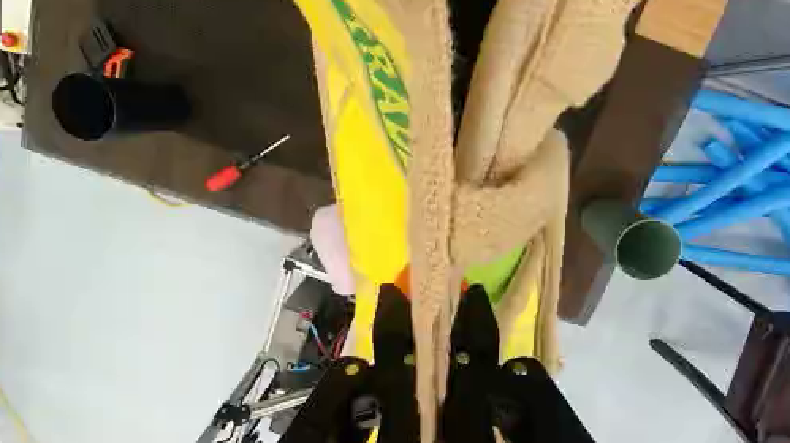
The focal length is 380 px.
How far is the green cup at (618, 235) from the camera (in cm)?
56.6
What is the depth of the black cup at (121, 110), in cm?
48.6
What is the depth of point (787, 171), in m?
1.122
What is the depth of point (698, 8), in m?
0.572
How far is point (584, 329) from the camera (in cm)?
138.8
